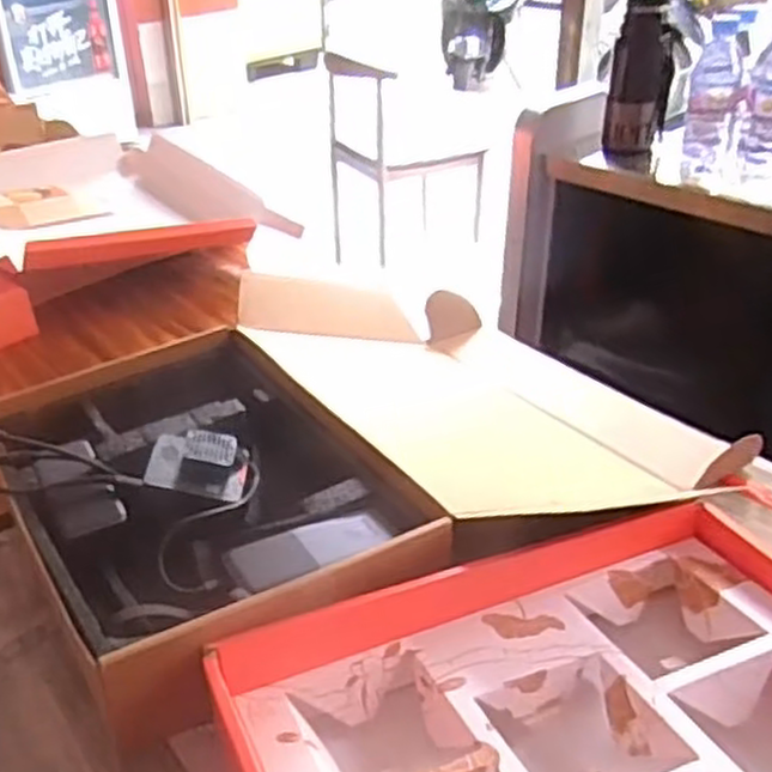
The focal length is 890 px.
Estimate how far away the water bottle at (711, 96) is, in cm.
113.6
